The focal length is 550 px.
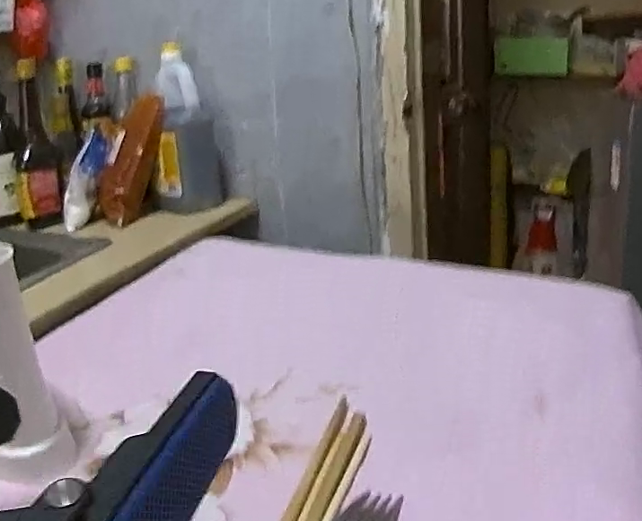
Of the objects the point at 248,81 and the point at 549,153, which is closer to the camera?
the point at 248,81

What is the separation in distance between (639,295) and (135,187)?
3.162 ft

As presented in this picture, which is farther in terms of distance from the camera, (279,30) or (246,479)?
(279,30)

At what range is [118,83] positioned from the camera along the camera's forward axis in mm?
885

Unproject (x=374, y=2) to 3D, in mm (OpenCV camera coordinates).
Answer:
(61, -351, 695)

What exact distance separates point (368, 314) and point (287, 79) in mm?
464

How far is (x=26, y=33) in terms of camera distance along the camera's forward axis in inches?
34.58

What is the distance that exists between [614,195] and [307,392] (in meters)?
0.973

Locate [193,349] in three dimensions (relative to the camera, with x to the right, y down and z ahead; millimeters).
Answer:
(-101, 69, 422)

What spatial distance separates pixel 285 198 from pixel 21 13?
64.2 centimetres

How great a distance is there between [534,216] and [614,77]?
0.585 m

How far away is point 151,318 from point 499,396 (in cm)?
30.9

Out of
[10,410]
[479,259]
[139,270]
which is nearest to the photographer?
[10,410]

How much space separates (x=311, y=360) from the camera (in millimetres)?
389

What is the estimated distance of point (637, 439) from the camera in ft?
0.847

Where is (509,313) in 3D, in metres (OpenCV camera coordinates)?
(0.149, 0.044, 0.421)

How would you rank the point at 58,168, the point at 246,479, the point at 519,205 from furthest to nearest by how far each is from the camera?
the point at 519,205
the point at 58,168
the point at 246,479

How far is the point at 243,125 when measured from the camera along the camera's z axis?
2.739 ft

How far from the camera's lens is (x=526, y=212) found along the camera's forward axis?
1753 mm

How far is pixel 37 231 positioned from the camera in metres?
0.814

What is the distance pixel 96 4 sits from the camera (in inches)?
35.05

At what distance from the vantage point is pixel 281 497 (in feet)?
0.889

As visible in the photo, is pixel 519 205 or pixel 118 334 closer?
pixel 118 334
